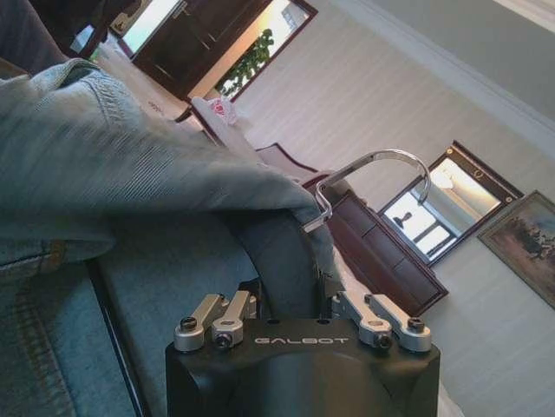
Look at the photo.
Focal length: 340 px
**Tell me the distance from the viewpoint to the point at (433, 28). (Unit: meters)**
About 3.23 m

**Tell me the distance from the viewpoint to the point at (432, 122). (Unit: meters)**
About 3.37 m

**Tell me the distance from the viewpoint to the point at (388, 21). (Unit: meters)**
About 3.74 m

**Tell me the distance from the viewpoint to the point at (369, 187). (Unit: meters)**
About 3.51 m

**Tell me the distance from the viewpoint to the point at (537, 296). (Unit: meters)**
About 2.78 m

**Tell me the distance from the viewpoint to the point at (288, 130). (Unit: meters)**
About 4.03 m

**Give me the direct distance from the point at (288, 130) to the point at (388, 21). (Unit: meters)**
About 1.62 m

